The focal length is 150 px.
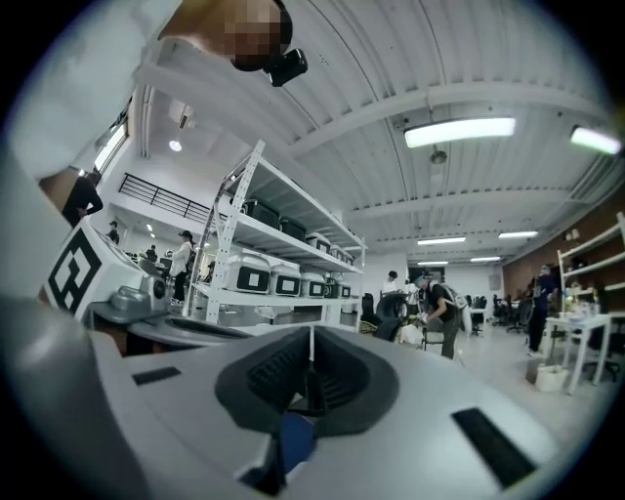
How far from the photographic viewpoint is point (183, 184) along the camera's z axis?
176.76 inches

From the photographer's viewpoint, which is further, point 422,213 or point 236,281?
point 422,213

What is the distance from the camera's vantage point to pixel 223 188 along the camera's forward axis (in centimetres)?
115.1

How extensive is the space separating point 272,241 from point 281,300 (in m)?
0.439

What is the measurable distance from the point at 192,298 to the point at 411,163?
2951mm

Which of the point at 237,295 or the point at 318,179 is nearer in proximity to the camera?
the point at 237,295

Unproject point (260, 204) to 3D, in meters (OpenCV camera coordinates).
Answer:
(-0.353, -0.308, 0.920)

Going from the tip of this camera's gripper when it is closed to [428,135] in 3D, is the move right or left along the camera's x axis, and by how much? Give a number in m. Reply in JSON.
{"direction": "right", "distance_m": 1.085}

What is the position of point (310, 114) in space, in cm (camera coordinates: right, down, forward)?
(-4.1, -154.2, 131.5)

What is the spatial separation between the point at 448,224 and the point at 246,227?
4.347 m

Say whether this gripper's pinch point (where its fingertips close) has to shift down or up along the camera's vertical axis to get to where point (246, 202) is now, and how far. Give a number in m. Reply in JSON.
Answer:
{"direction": "up", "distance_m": 0.373}

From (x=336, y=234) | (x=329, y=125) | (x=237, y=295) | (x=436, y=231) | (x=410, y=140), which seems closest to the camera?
(x=237, y=295)

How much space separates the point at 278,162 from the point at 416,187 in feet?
7.492

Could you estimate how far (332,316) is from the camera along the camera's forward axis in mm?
2343

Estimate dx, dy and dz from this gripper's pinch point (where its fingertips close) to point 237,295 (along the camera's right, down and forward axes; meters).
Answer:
(-0.383, 0.175, 0.586)

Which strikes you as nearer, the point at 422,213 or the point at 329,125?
the point at 329,125

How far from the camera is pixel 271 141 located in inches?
60.23

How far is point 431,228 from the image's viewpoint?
10.845 feet

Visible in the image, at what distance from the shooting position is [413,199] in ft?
8.064

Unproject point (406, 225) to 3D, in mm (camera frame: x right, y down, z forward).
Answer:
(2420, -678, 3442)

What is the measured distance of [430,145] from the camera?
4.378 feet

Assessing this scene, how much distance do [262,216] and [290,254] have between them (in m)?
0.634

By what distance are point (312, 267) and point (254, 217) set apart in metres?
1.401

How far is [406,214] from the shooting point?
2995mm

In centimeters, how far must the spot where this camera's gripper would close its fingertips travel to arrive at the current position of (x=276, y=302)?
85.0

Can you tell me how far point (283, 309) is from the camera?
2274 mm

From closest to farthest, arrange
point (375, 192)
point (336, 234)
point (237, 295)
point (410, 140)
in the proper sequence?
1. point (237, 295)
2. point (410, 140)
3. point (336, 234)
4. point (375, 192)
